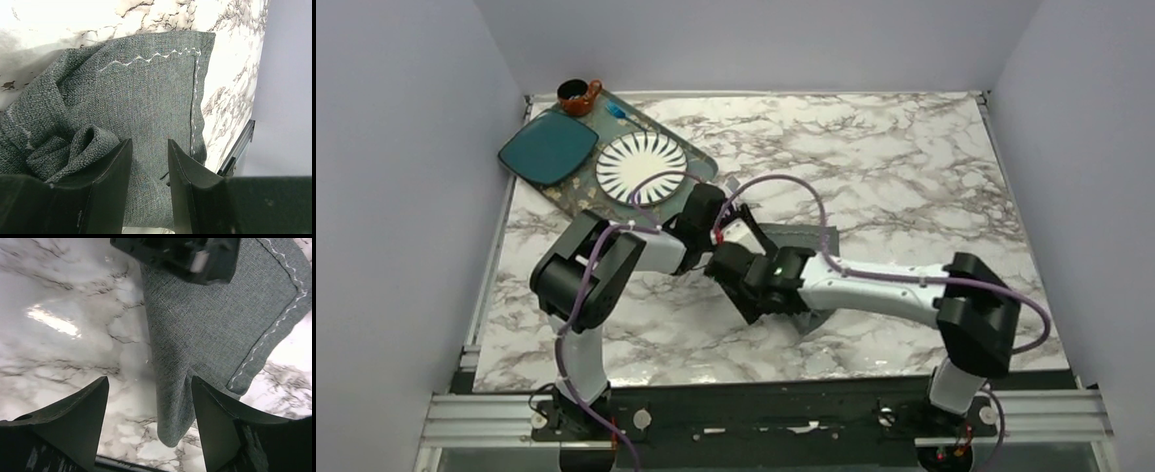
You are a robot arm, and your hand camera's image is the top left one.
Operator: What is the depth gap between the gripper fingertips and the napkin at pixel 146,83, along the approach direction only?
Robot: 1.8 inches
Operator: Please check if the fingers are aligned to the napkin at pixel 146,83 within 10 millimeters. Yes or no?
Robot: no
